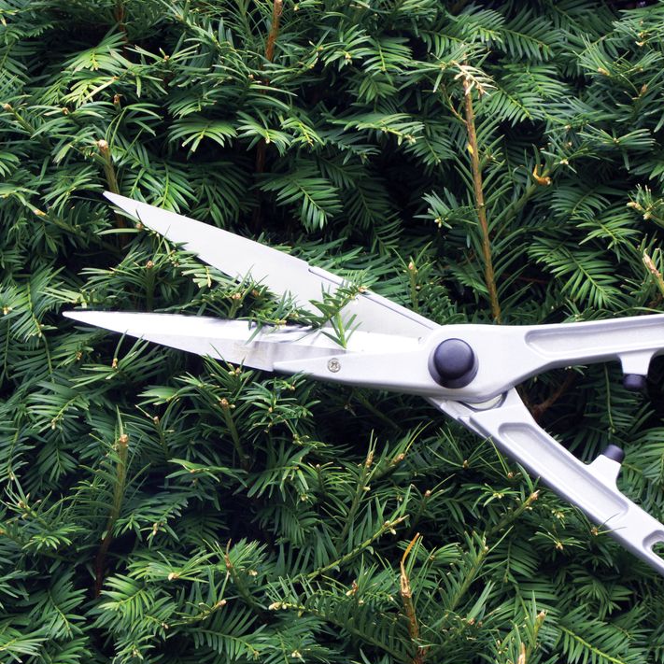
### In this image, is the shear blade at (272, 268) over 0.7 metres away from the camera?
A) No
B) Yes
B

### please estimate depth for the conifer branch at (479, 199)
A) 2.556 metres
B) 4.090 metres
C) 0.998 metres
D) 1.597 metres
C

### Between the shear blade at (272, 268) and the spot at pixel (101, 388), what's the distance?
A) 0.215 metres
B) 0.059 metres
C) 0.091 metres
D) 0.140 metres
D

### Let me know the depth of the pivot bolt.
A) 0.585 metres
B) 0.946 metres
B

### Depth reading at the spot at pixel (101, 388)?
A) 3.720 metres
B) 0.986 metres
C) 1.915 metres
B

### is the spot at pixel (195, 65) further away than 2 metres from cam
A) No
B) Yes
A

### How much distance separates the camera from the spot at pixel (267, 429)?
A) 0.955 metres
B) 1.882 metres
A

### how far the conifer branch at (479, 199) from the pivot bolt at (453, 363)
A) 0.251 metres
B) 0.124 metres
B

